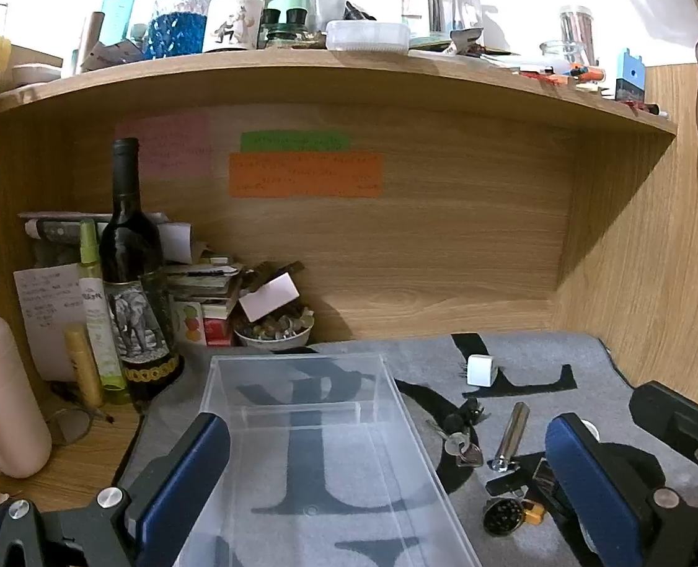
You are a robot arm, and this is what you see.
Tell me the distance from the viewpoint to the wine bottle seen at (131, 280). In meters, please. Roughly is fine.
0.32 meters
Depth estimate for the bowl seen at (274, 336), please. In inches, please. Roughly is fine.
18 inches
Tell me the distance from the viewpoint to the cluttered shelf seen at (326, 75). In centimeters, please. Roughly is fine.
30 centimeters
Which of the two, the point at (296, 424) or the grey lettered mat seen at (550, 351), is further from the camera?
the grey lettered mat seen at (550, 351)
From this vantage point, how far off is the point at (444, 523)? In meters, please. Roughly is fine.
0.19 meters
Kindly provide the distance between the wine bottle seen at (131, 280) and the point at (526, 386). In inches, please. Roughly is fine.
18 inches
